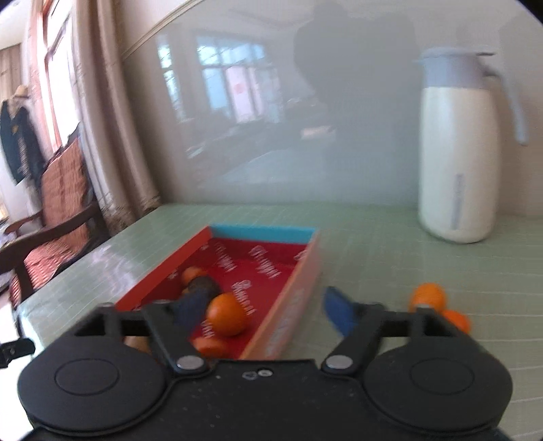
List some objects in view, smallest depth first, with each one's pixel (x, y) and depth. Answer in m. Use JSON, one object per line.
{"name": "orange fruit", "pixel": [461, 321], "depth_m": 0.147}
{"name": "orange fruit", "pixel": [431, 294], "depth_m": 0.181}
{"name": "orange fruit", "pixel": [210, 347], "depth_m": 0.195}
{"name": "orange fruit", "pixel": [226, 317], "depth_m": 0.219}
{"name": "white thermos jug", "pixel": [460, 160], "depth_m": 0.229}
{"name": "orange fruit", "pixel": [190, 273], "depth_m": 0.303}
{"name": "red cardboard box", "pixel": [273, 272], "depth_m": 0.319}
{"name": "beige curtain", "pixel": [125, 190], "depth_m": 0.697}

